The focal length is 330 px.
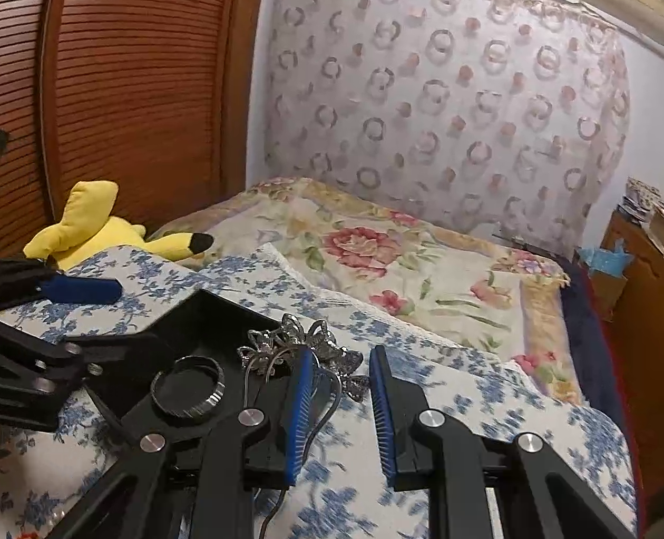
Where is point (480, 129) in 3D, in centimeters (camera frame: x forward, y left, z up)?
(161.7, -85.6, 81.6)

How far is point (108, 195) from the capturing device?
54.0 cm

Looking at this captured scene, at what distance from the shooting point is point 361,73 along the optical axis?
171.2 centimetres

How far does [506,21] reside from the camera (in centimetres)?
124.0

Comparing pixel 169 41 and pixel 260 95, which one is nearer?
pixel 169 41

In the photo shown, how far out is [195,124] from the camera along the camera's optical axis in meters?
1.04

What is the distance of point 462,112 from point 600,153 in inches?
34.94

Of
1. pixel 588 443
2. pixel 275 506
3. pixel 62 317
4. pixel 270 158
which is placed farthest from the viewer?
pixel 270 158

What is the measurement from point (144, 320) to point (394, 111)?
73.32 inches

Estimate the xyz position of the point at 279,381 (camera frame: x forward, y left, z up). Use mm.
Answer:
(99, 17, -36)

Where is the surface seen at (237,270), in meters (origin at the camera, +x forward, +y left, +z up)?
(0.719, 0.215, -0.001)

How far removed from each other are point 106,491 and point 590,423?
14.29 inches

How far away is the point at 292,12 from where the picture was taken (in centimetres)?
163.4

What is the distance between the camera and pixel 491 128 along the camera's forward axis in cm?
158.6

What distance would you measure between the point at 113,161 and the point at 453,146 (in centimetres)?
171.7

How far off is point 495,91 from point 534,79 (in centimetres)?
26.7

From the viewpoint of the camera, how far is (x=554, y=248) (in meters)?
1.69

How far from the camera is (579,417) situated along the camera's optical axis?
0.733ft

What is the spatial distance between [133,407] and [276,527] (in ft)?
0.46

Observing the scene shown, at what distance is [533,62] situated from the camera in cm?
129.2

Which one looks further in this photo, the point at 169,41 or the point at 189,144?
the point at 189,144

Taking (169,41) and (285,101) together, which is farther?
(285,101)

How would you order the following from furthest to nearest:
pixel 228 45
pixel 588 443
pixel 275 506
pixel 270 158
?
pixel 270 158, pixel 228 45, pixel 588 443, pixel 275 506
